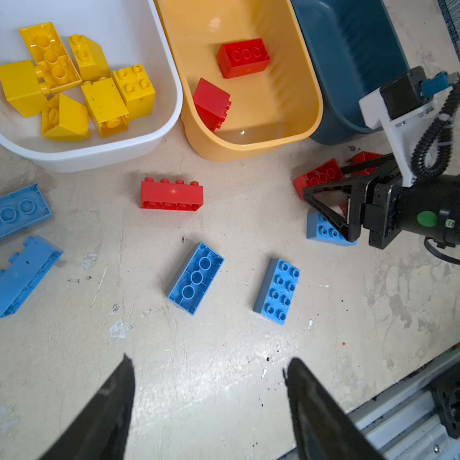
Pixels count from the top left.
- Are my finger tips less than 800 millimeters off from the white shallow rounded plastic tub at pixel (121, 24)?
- Yes.
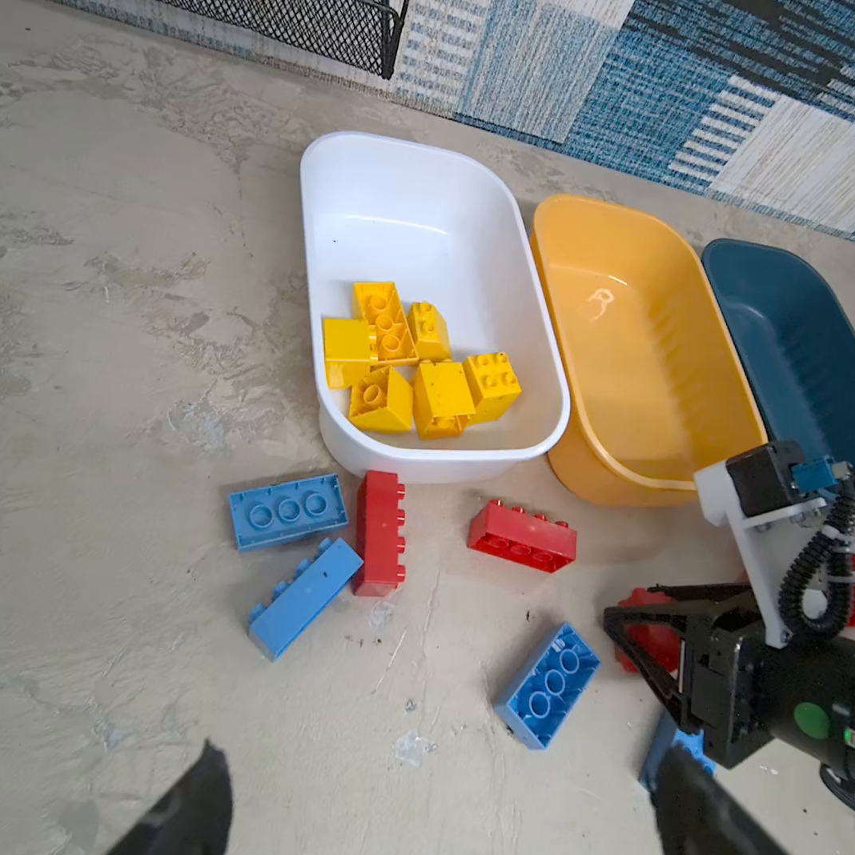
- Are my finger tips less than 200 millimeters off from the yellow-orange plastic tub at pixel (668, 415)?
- No.
